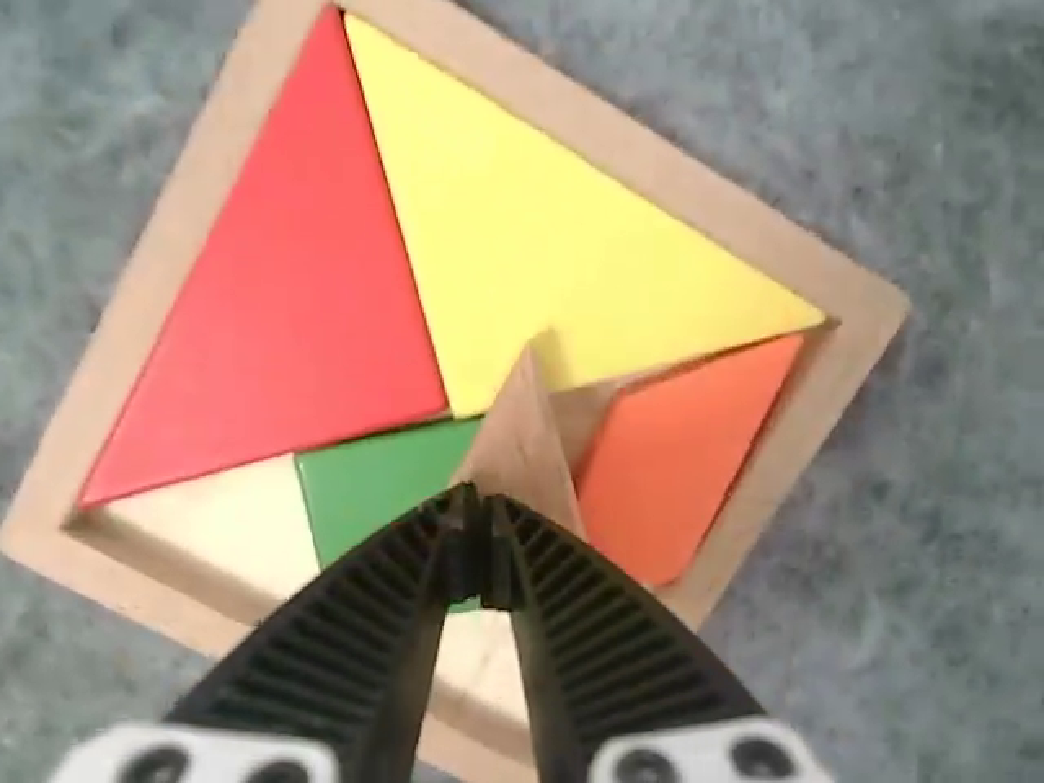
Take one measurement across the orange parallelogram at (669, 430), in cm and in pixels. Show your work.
True span ≈ 2.6 cm
Edge pixels: (613, 399), (740, 469)
Span in the image = √((740 - 613)² + (469 - 399)²) = 145 px
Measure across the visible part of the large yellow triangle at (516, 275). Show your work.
True span ≈ 4.5 cm
Edge pixels: (446, 386), (588, 163)
Span in the image = √((588 - 446)² + (386 - 163)²) = 264 px
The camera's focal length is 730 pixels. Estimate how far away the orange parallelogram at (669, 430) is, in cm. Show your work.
Depth = focal length · true span / span in the image = 730 · 2.6 / 145 = 13.1 cm
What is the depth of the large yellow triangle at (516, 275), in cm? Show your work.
Depth = focal length · true span / span in the image = 730 · 4.5 / 264 = 12.4 cm
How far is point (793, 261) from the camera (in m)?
0.127
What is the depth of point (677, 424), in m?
0.131
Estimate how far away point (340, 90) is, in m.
0.118
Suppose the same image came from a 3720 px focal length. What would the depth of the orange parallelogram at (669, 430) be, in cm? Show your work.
Depth = focal length · true span / span in the image = 3720 · 2.6 / 145 = 66.7 cm
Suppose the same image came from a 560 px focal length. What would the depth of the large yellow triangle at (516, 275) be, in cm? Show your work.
Depth = focal length · true span / span in the image = 560 · 4.5 / 264 = 9.5 cm
